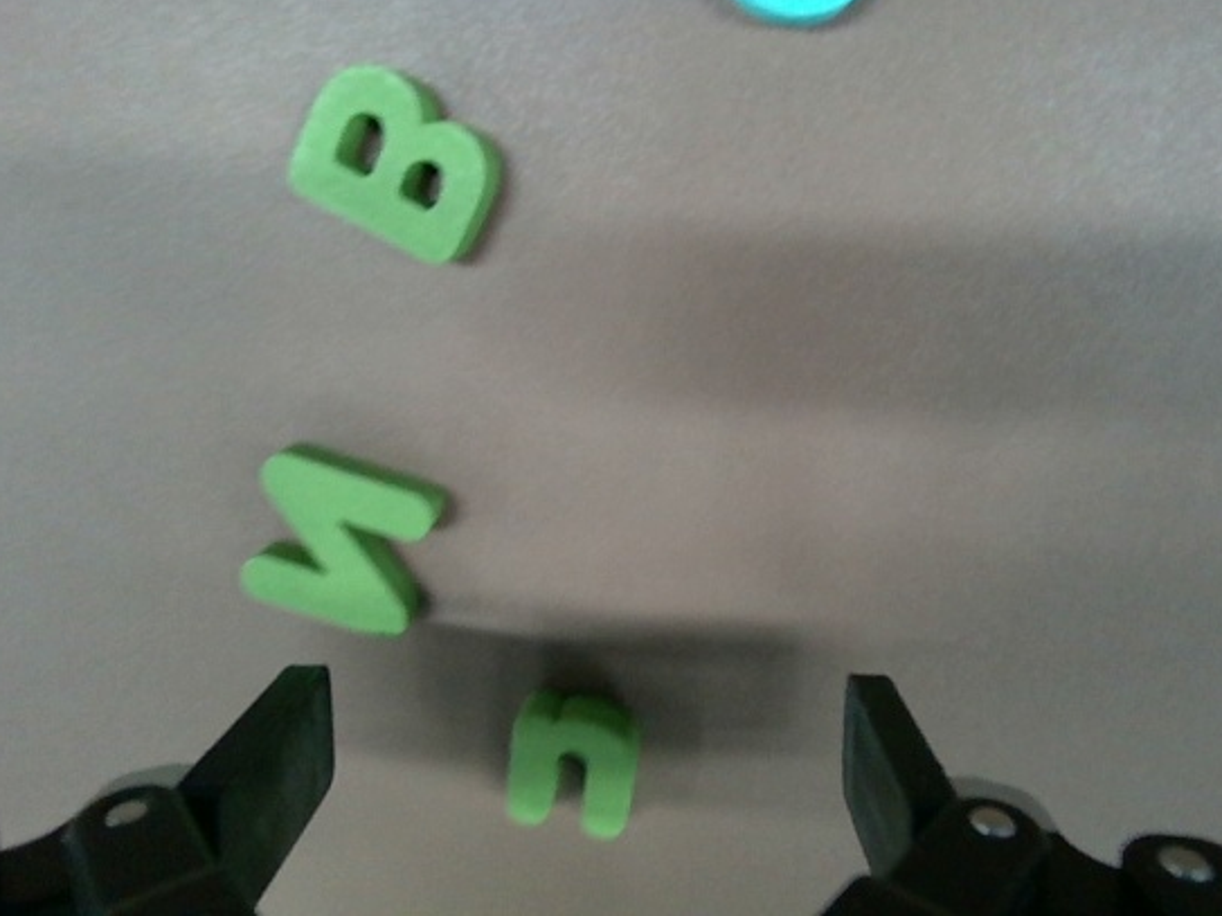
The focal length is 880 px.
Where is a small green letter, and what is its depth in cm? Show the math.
Position in the image: (611, 764)
Edges: (510, 755), (635, 773)
Size in the image = sqrt((635 - 510)**2 + (773 - 755)**2) = 126 px
Actual size ~ 2.4 cm
Distance = focal length * actual size / size in the image = 880 * 2.4 / 126 = 16.8 cm
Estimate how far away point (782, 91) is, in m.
0.140
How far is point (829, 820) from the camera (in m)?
0.169
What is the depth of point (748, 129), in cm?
14.2
